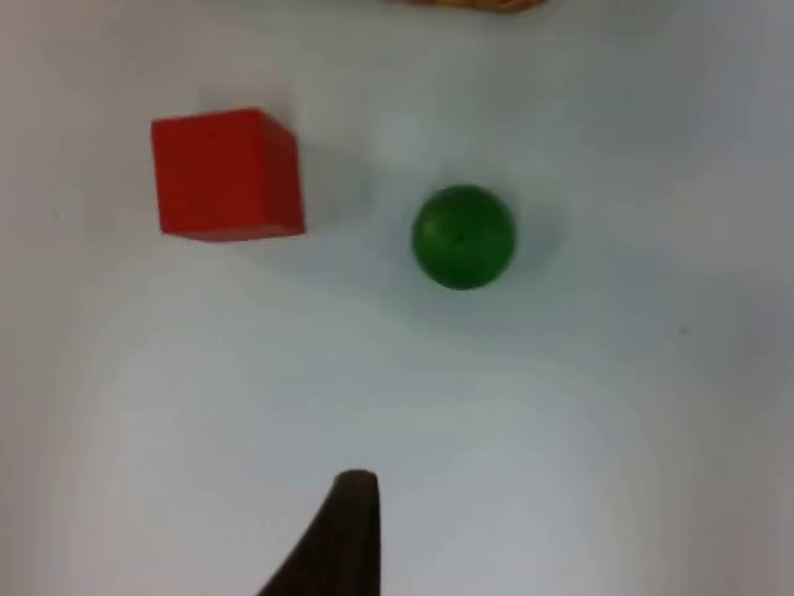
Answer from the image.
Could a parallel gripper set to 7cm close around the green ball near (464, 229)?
Yes.
